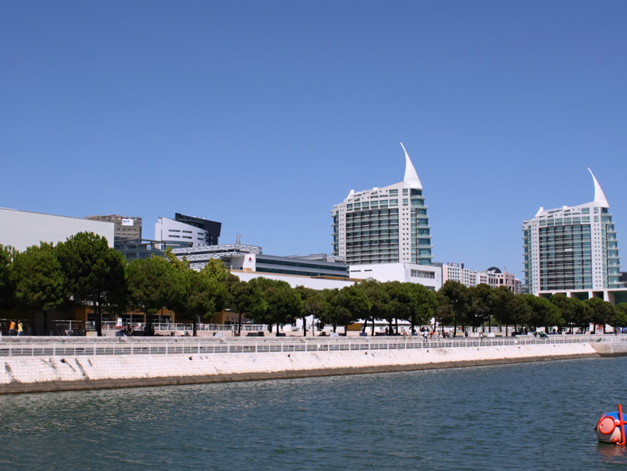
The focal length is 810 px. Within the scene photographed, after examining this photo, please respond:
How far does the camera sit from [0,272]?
74.6 metres

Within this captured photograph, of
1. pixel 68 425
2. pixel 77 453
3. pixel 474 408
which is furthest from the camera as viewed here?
pixel 474 408

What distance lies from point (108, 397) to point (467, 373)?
121 feet

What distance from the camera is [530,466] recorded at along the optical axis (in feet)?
100

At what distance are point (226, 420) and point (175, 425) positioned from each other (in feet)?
9.83

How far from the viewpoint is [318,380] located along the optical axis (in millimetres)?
64991

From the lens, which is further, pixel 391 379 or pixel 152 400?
pixel 391 379

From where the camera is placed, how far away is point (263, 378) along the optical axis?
6331 centimetres

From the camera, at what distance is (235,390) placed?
5489 centimetres

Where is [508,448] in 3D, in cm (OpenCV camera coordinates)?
(824, 901, 3420)

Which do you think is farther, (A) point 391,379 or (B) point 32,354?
(A) point 391,379

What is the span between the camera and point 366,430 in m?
38.9

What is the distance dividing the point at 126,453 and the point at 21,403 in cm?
1583

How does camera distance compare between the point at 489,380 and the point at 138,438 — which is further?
the point at 489,380

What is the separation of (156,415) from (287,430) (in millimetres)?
7942

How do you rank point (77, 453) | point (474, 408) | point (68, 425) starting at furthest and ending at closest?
point (474, 408) > point (68, 425) > point (77, 453)

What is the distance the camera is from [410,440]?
36.2m

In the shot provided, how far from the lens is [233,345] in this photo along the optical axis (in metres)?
66.4

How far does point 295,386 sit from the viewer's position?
59.3m

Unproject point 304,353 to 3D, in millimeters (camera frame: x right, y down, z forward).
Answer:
(-761, 9958, 68379)

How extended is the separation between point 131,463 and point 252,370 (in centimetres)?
3270

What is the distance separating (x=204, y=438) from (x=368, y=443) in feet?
23.6

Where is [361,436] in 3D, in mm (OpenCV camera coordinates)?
(2202, 9213, 37131)
